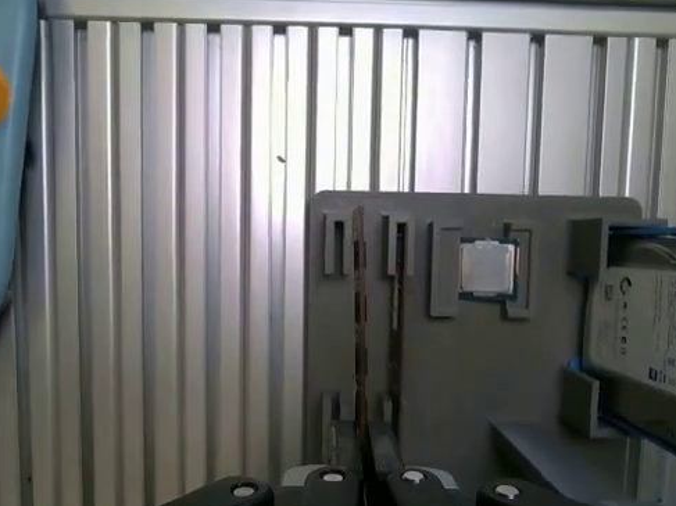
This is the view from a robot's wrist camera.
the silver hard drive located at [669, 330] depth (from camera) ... 27 cm
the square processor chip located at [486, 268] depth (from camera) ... 33 cm
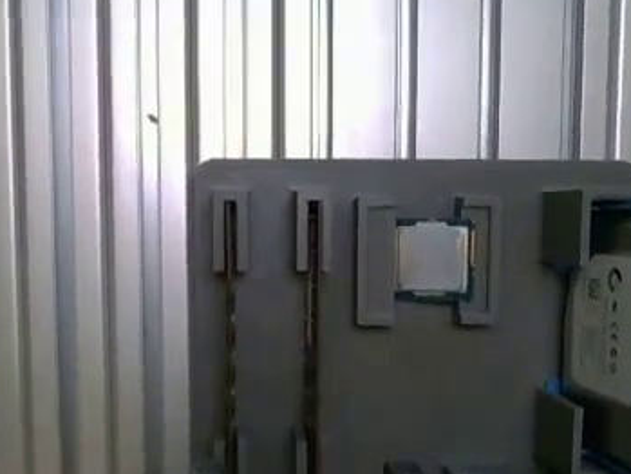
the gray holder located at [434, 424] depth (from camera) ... 34 cm
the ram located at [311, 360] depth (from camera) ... 33 cm
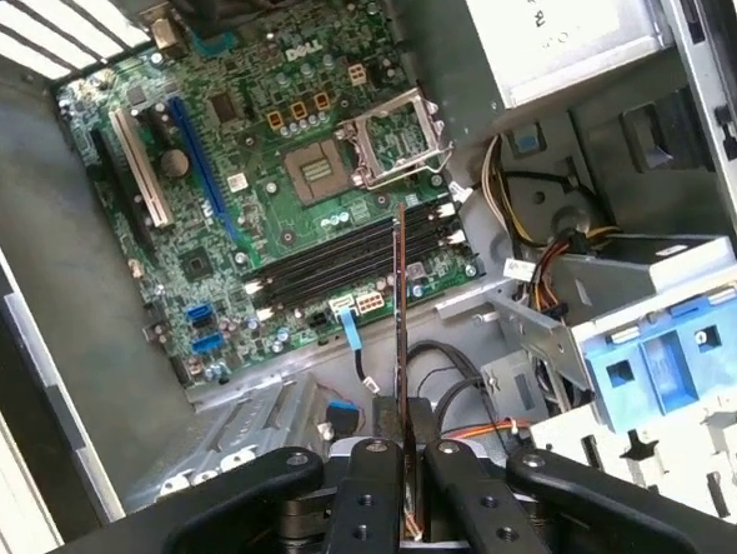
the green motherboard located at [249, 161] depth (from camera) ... 36 cm
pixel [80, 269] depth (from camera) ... 31 cm
